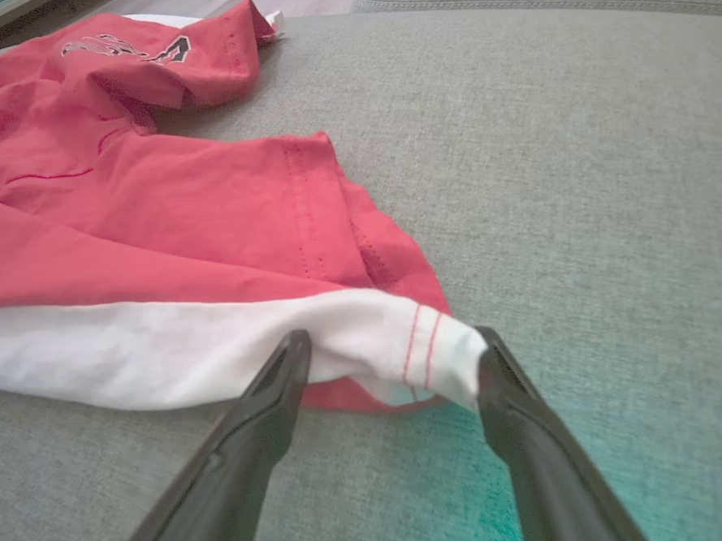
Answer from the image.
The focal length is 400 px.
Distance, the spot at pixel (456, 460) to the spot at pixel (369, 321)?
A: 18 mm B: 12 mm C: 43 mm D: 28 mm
C
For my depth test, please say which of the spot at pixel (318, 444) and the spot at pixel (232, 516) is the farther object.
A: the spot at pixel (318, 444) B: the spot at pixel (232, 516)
A
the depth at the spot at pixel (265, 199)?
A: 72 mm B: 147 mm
B
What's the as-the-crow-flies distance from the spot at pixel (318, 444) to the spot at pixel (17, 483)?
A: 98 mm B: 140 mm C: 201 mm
A
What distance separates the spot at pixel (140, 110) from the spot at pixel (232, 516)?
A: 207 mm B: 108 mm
A
